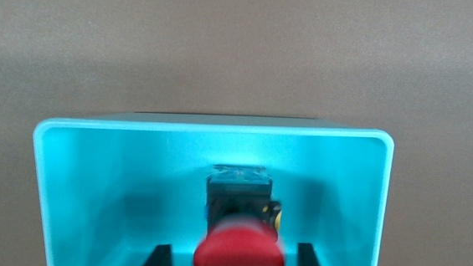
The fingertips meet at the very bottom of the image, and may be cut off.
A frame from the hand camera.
The left/right gap between the gripper fingers and the red button at (239, 262) measures 0.4 centimeters right.
